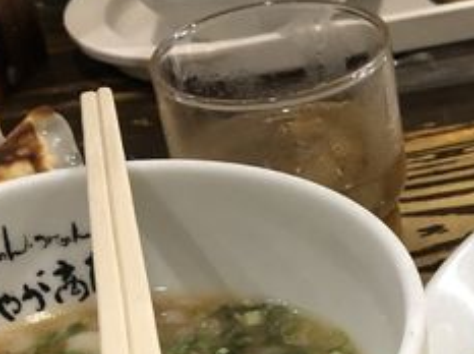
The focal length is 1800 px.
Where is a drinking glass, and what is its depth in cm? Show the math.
Pixel: (287, 96)
Edges: (155, 51), (401, 137)
Apparent span = sqrt((401 - 155)^2 + (137 - 51)^2) = 261 px
Actual span: about 9.8 cm
Distance = focal length * actual span / apparent span = 1800 * 9.8 / 261 = 67.6 cm
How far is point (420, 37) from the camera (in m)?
0.88
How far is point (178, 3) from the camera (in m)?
0.87
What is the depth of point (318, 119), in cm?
65.9
